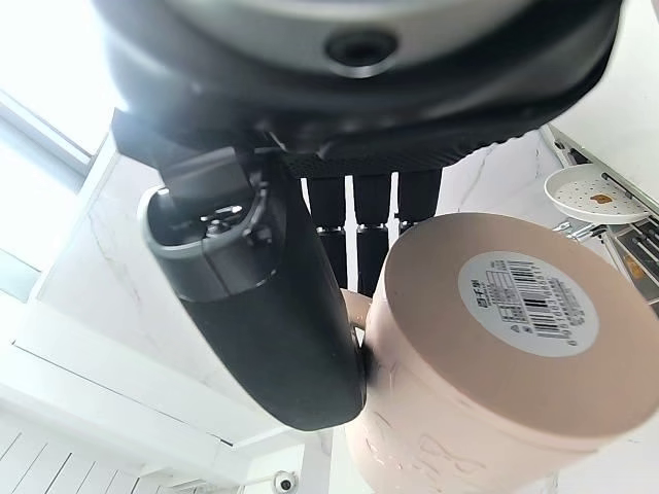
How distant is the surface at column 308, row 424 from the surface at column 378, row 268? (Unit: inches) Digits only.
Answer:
3
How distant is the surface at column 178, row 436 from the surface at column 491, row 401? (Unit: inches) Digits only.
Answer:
58
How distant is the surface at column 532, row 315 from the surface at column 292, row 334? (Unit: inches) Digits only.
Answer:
2
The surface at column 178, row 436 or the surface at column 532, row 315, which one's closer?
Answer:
surface at column 532, row 315
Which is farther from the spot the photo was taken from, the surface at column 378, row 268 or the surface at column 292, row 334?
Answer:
surface at column 378, row 268
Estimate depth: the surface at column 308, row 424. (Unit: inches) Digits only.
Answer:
3
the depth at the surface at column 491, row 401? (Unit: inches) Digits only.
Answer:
3
